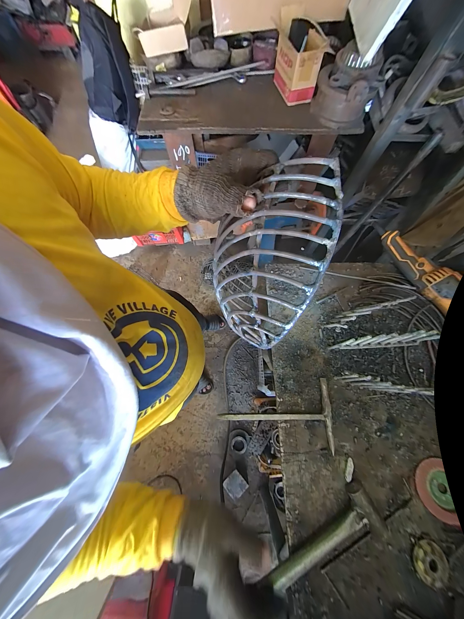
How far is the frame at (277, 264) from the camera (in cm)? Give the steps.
Opposite edges: (336, 157), (252, 344)
Physical size ~ 24.5 cm
Size in the image = sqrt((336 - 252)**2 + (344 - 157)**2) = 205 px
Focal length ~ 200 px
Depth = focal length * physical size / size in the image = 200 * 24.5 / 205 = 23.9 cm
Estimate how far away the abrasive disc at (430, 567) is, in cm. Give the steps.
Opposite edges: (423, 537), (438, 589)
Physical size ~ 8.8 cm
Size in the image = sqrt((438 - 423)**2 + (589 - 537)**2) = 54 px
Depth = focal length * physical size / size in the image = 200 * 8.8 / 54 = 32.6 cm
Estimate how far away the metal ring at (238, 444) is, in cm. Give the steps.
Opposite edges: (239, 435), (239, 454)
Physical size ~ 10.3 cm
Size in the image = 454 - 435 = 19 px
Depth = focal length * physical size / size in the image = 200 * 10.3 / 19 = 108.4 cm
